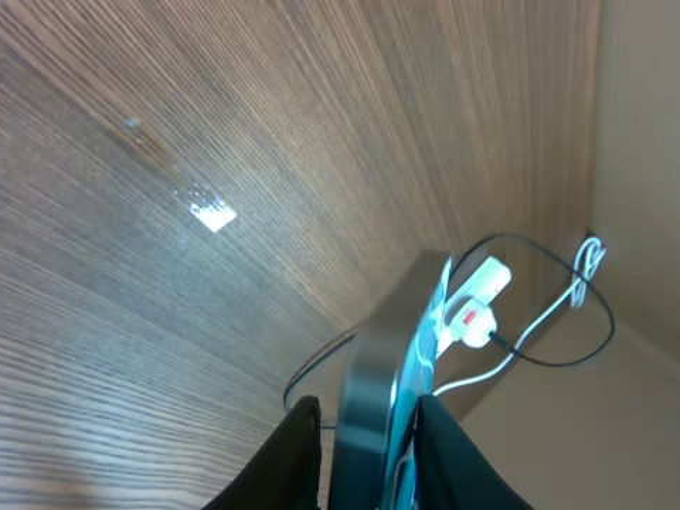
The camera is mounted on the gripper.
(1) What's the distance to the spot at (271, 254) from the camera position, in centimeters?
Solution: 34.2 centimeters.
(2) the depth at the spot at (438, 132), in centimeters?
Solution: 37.5 centimeters.
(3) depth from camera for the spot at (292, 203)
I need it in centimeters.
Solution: 32.7 centimeters.
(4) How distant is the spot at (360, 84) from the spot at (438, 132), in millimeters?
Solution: 99 millimeters.
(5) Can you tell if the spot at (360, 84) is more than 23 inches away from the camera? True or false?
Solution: False.
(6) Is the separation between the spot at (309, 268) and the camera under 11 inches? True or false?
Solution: False.
